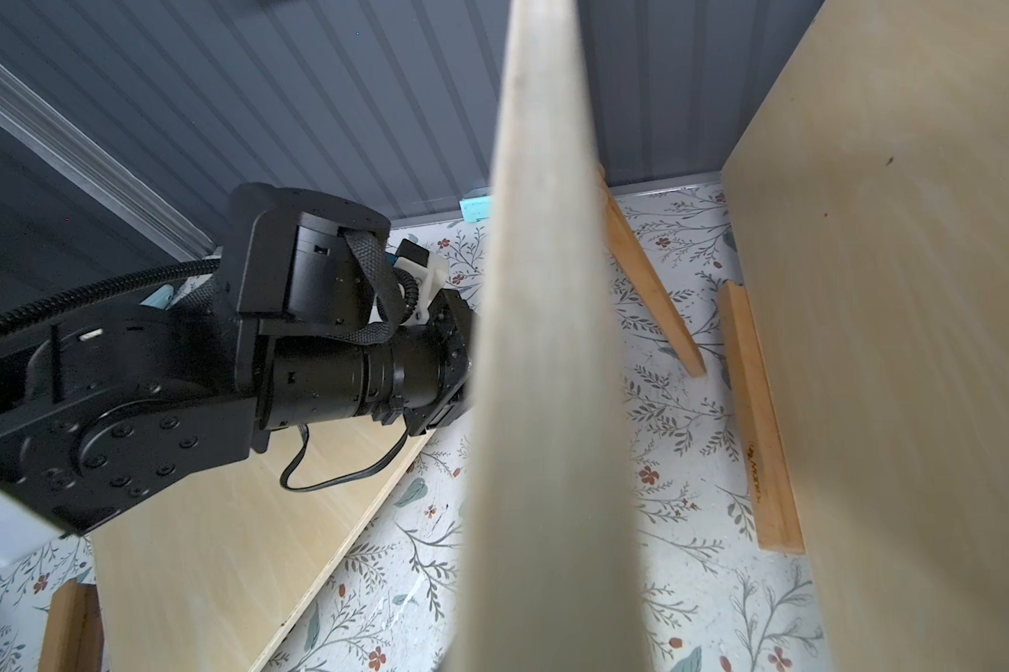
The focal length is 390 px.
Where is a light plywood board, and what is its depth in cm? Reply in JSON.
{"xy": [216, 561], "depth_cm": 32.6}
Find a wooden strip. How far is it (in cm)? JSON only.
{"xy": [769, 483], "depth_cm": 25.2}
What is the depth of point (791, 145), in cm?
30.3
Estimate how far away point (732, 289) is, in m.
0.334
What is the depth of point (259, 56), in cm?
45.8
